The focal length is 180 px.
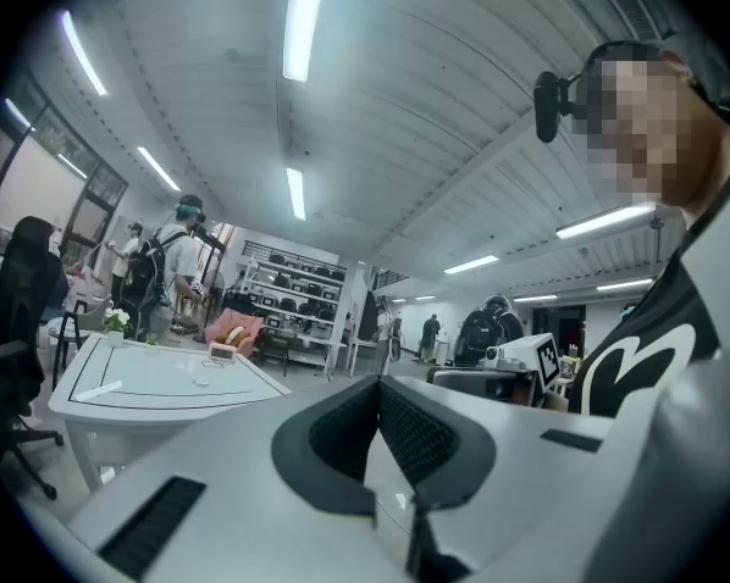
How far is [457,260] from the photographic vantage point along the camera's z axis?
3.620 m

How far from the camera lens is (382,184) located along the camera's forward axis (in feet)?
7.266

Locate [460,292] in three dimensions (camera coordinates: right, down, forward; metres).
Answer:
(2.730, 0.024, 4.879)

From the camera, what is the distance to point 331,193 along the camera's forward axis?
255.0cm

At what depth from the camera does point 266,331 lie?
3.393 metres

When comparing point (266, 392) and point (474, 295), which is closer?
point (266, 392)

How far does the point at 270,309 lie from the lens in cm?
346.6

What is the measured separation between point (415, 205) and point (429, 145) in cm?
99.1

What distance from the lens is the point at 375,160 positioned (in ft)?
6.068

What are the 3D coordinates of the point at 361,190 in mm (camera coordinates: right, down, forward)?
(-53, -1417, 2400)

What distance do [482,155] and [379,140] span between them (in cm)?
104.8

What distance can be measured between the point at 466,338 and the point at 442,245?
2496 mm

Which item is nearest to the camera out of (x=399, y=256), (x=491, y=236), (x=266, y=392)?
(x=266, y=392)

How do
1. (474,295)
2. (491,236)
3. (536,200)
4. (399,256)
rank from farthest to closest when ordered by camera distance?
1. (474,295)
2. (399,256)
3. (491,236)
4. (536,200)

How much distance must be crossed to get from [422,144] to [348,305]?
10.897 ft

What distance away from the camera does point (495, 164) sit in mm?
1264

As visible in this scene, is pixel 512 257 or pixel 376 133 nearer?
pixel 376 133

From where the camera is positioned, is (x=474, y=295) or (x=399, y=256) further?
(x=474, y=295)

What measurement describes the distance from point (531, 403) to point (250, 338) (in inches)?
110.13

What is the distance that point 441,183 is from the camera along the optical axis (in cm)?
194.7

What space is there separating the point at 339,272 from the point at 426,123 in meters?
3.310

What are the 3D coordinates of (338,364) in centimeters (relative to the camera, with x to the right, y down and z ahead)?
(-61.4, 167.9, 410.2)

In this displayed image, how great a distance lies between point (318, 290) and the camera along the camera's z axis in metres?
3.972
